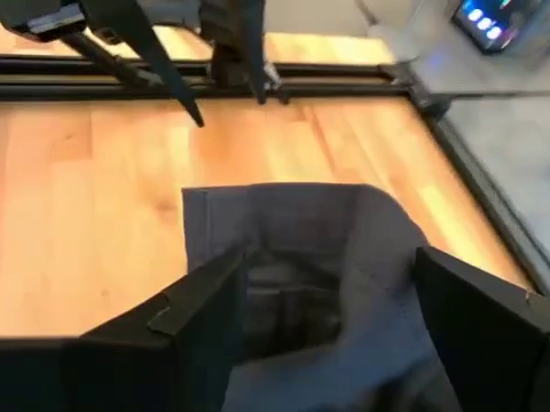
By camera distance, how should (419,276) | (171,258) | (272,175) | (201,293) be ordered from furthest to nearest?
(272,175)
(171,258)
(419,276)
(201,293)

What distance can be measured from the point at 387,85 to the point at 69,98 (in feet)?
1.883

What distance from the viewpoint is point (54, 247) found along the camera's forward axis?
42.1 centimetres

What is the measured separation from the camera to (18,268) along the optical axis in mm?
401

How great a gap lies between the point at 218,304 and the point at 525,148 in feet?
9.357

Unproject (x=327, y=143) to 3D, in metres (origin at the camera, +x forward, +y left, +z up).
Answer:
(0.631, -0.089, 0.106)

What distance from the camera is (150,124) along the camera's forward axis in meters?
0.565

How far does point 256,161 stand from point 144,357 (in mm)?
528

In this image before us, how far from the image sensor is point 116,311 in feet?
1.305

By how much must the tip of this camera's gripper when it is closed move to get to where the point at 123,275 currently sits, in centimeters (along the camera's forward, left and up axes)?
(31.8, 18.6, -5.9)

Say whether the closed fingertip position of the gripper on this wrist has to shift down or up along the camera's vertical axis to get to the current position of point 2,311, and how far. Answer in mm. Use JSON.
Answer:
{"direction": "down", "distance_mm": 84}

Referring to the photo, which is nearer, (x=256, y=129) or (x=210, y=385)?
(x=210, y=385)

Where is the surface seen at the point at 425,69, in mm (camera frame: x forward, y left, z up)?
(2602, -1080, 980)

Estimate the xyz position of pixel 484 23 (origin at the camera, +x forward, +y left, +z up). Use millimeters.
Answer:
(2893, -1688, 1476)

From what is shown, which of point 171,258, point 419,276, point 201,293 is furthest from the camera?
point 171,258

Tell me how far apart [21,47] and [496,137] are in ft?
8.352

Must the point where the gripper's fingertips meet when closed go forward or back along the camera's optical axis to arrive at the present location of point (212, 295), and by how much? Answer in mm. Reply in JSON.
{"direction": "back", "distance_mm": 30}

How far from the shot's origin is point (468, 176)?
645mm

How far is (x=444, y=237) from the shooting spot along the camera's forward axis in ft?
1.864

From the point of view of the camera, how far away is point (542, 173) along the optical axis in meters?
2.254

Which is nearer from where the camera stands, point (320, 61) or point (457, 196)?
point (457, 196)

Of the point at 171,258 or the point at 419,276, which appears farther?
the point at 171,258

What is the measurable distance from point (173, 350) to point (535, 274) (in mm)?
643

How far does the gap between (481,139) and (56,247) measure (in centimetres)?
246.7

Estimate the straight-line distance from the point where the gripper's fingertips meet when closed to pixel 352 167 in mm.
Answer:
522

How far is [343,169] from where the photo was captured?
603mm

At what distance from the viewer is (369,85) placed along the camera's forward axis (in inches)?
29.27
